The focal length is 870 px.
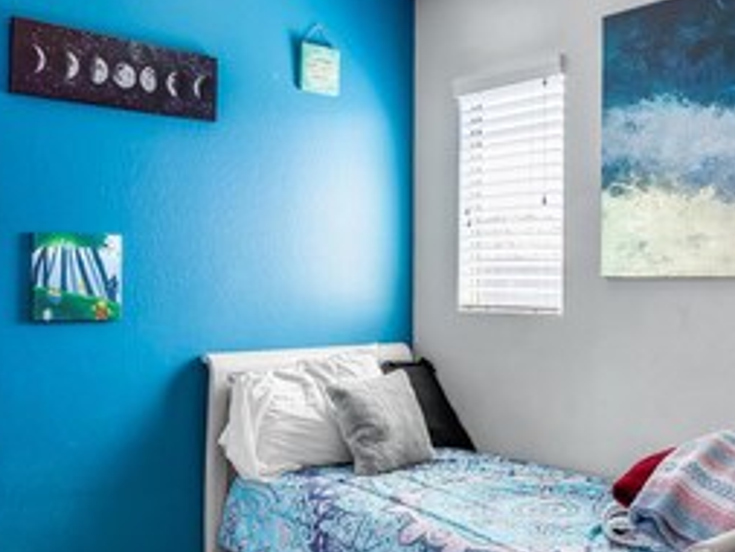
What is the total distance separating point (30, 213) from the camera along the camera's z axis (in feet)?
9.43

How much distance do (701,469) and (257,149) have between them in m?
2.07

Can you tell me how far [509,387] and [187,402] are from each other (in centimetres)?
126

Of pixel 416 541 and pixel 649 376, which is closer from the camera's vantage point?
pixel 416 541

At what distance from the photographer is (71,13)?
2.97 meters

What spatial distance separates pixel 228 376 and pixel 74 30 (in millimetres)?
1303

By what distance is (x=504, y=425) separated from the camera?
11.4ft

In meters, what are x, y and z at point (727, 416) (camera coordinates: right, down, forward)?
(1.16, 0.45, 2.70)

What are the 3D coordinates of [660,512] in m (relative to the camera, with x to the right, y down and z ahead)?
(0.70, 0.56, 2.00)

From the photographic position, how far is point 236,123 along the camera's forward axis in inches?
132

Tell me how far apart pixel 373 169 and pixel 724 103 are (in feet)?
5.12

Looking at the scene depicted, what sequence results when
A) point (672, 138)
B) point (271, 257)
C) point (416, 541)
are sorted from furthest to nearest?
1. point (271, 257)
2. point (672, 138)
3. point (416, 541)

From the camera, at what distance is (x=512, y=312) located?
3.45 m

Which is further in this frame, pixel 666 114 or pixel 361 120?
pixel 361 120

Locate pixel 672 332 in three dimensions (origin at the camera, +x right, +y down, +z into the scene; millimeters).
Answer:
(1041, 193, 2877)

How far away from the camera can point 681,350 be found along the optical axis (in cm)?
284

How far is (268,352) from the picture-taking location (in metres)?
3.41

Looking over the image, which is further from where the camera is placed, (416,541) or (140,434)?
(140,434)

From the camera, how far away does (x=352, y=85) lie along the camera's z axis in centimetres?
372

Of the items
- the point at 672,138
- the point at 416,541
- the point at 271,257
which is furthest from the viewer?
the point at 271,257

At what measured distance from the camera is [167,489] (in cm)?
319

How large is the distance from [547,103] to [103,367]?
6.27ft

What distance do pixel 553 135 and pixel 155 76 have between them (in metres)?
1.48
